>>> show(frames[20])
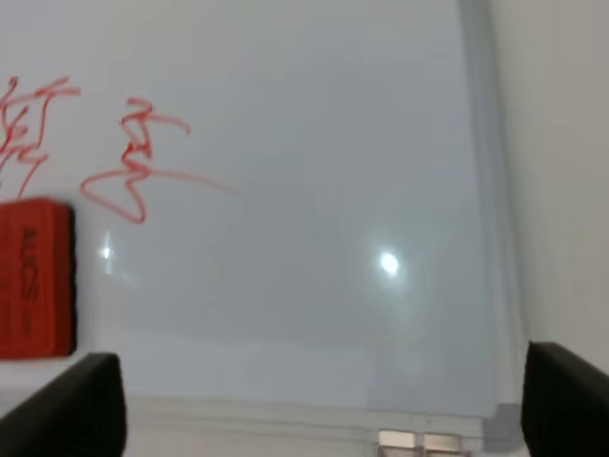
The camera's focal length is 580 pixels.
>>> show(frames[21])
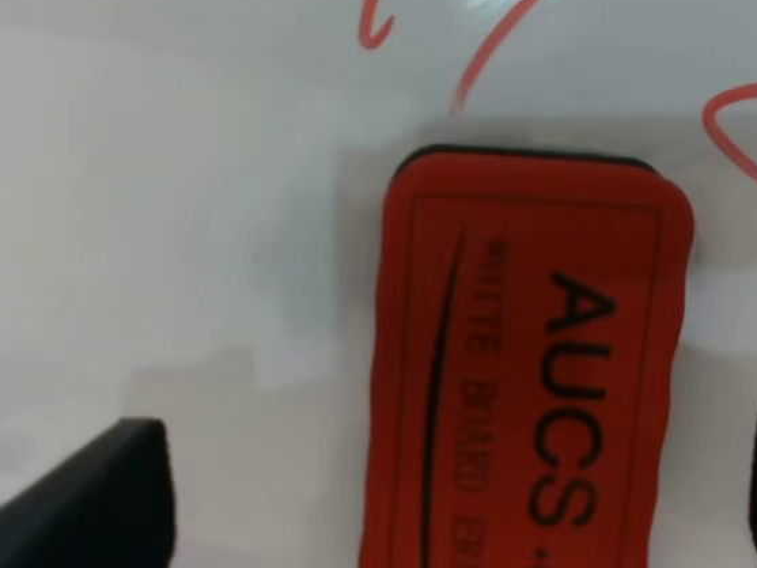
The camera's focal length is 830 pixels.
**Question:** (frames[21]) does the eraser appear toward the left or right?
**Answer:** right

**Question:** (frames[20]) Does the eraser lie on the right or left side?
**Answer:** left

